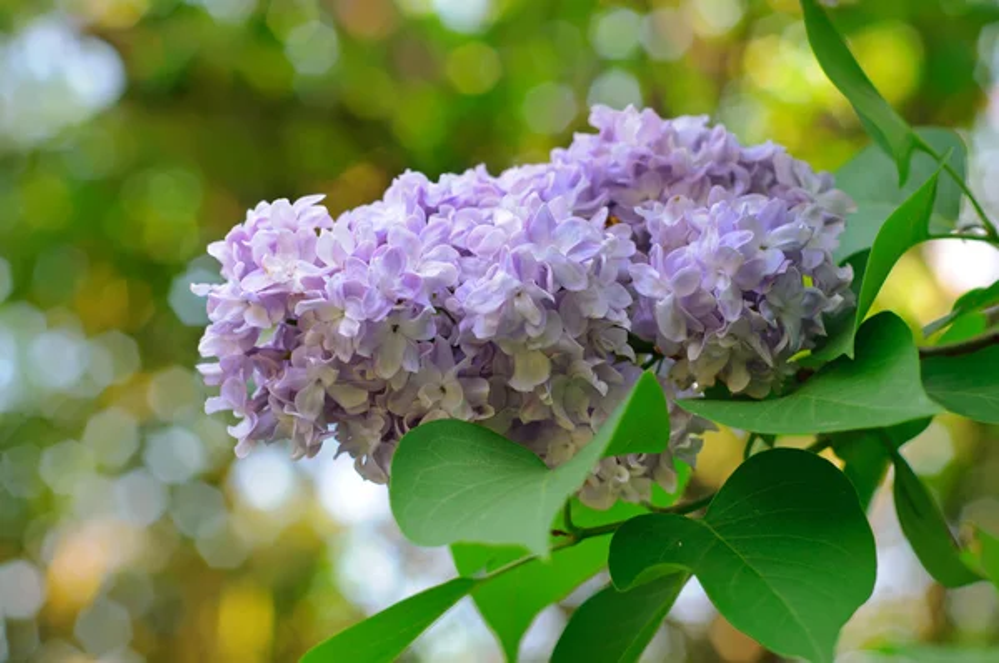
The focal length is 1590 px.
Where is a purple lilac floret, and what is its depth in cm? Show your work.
Position in the image: (530, 297)
Endpoints: (205, 352), (834, 242)
Apparent span = sqrt((834 - 205)^2 + (352 - 242)^2) = 639 px
Actual span: about 16.7 cm
Distance = focal length * actual span / apparent span = 1590 * 16.7 / 639 = 41.6 cm
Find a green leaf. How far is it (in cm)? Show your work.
Position in the image: (501, 477)
Endpoints: (392, 510), (668, 427)
Apparent span = sqrt((668 - 392)^2 + (510 - 427)^2) = 288 px
Actual span: about 6.7 cm
Distance = focal length * actual span / apparent span = 1590 * 6.7 / 288 = 37.0 cm
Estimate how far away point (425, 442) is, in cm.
38.6
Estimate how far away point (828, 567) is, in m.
0.386
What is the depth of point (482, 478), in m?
0.375
